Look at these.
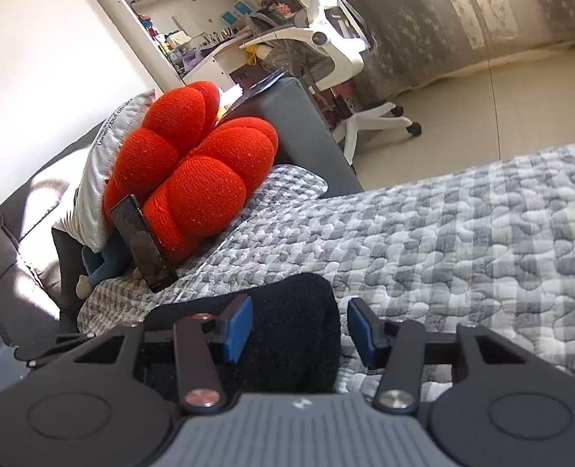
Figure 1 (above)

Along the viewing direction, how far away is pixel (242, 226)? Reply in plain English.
51.9 cm or so.
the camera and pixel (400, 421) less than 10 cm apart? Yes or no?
Yes
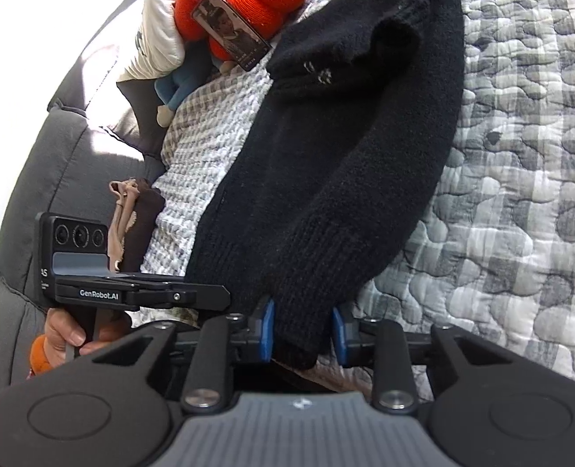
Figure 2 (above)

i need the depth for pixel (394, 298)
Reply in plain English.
About 18.2 cm from the camera.
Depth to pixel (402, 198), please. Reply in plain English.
The camera is 16.5 cm from pixel (402, 198).
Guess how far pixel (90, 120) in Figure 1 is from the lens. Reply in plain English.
Somewhere near 110.8 cm.
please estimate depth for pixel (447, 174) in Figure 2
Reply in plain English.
Somewhere near 18.2 cm.
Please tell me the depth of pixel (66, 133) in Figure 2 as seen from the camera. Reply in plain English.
It's roughly 78.2 cm from the lens.
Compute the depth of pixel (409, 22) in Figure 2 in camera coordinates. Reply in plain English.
It's roughly 15.4 cm from the lens.
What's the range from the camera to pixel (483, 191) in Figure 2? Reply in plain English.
The depth is 16.0 cm.
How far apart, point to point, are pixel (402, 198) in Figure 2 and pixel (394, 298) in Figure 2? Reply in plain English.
Close to 5.9 cm.
